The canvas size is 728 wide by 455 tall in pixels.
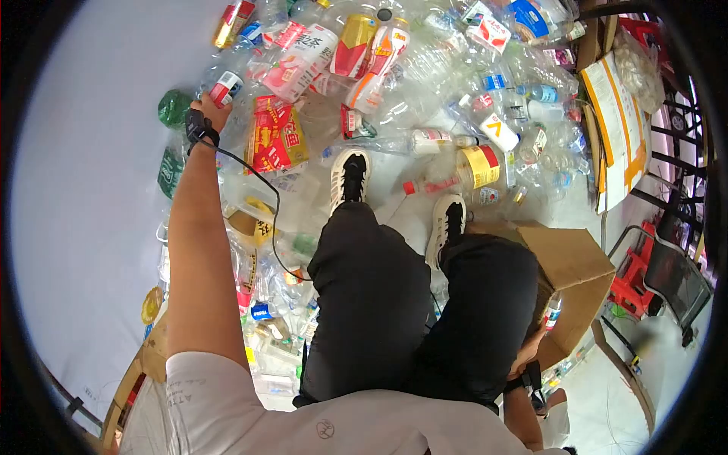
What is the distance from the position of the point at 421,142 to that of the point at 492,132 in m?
0.193

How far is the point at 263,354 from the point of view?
833mm

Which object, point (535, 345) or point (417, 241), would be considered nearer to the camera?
point (535, 345)

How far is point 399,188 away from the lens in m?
0.642

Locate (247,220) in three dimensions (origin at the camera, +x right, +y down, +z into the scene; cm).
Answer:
(-31.4, 0.2, 55.1)

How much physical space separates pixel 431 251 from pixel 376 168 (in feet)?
0.972

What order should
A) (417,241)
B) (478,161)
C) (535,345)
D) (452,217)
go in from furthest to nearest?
1. (417,241)
2. (452,217)
3. (478,161)
4. (535,345)

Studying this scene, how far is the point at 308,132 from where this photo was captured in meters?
0.481

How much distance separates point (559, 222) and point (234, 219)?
118.8 centimetres

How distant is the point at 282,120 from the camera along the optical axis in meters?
0.448

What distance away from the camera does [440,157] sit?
621mm

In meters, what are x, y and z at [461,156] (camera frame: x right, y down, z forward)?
(0.269, -0.181, 0.617)

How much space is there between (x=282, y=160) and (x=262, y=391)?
1.217m

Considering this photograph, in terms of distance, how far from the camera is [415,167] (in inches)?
24.61

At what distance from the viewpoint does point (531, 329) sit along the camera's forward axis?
0.335 meters

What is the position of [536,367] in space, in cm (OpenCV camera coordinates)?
(34.7, 30.4, 30.9)

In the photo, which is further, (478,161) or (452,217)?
(452,217)

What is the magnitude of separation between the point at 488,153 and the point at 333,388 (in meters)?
0.619

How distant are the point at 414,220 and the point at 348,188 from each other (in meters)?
0.246

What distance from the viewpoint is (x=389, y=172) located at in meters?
0.626

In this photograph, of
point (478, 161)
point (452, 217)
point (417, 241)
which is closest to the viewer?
point (478, 161)

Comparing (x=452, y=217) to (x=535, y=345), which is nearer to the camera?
(x=535, y=345)

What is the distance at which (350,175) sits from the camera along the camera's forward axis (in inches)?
21.48
